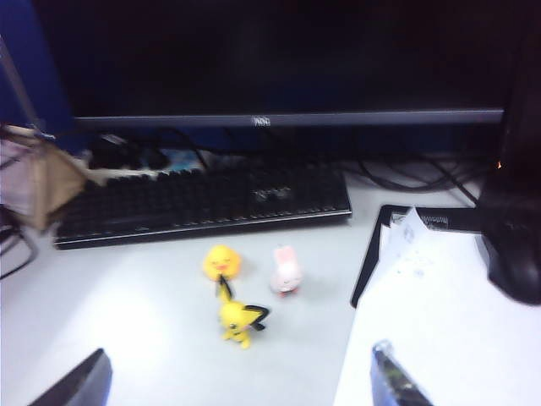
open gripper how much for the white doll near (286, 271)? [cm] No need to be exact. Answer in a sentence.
The width of the white doll near (286, 271) is 3 cm.
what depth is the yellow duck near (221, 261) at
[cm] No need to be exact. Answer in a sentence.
The range from the camera to the yellow duck near (221, 261) is 45 cm.
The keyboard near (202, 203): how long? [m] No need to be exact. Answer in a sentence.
The longest measurement of the keyboard near (202, 203) is around 0.42 m.
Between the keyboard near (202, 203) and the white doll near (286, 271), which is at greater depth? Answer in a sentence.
Between the keyboard near (202, 203) and the white doll near (286, 271), the greater distance from the camera belongs to the keyboard.
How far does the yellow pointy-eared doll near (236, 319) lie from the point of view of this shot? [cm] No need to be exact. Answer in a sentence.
The camera sees the yellow pointy-eared doll near (236, 319) at a depth of 37 cm.
